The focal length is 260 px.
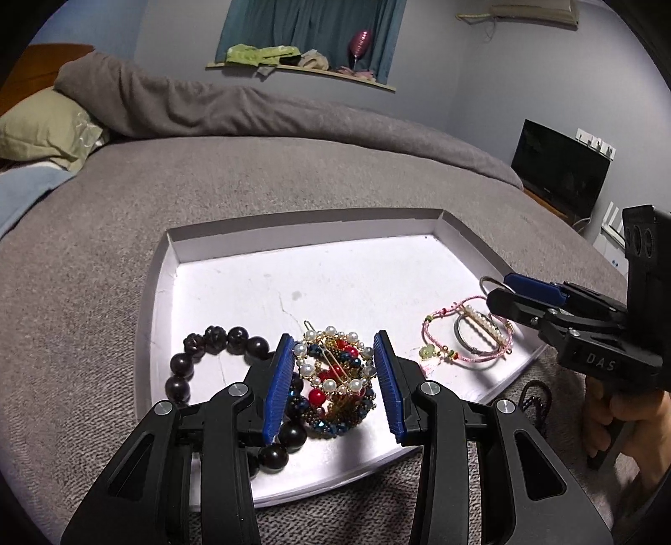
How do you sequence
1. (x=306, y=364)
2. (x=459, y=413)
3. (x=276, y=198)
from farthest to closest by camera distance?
(x=276, y=198) → (x=306, y=364) → (x=459, y=413)

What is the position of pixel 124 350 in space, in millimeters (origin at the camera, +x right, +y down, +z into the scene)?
(-139, 48, 121)

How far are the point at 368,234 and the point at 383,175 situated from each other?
0.987 ft

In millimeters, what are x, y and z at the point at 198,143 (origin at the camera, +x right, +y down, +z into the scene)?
(-341, -330, 511)

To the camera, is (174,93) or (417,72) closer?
(174,93)

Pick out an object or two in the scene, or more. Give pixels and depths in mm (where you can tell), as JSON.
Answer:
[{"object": "white tray", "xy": [294, 285], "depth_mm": 199}, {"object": "dark bead bracelet", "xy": [210, 348]}, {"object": "pearl ring hair clip", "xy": [331, 365]}, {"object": "TV", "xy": [560, 172]}]

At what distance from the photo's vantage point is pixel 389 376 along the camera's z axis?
0.09m

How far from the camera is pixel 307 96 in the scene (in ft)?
5.78

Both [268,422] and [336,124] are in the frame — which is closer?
[268,422]

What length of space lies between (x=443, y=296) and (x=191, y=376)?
0.21 metres

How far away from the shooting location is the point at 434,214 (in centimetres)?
28.2

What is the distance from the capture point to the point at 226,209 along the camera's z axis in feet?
0.92

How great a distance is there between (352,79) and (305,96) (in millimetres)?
440

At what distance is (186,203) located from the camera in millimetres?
280

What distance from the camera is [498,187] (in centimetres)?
74.3

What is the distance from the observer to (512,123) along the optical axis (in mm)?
1429

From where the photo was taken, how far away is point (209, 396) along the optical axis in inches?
4.71

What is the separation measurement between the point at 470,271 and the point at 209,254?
0.26 metres
